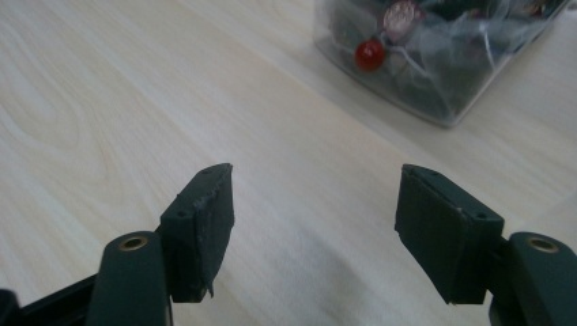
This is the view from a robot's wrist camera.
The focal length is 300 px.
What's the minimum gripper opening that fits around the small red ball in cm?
1.6
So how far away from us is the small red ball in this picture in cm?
16.4
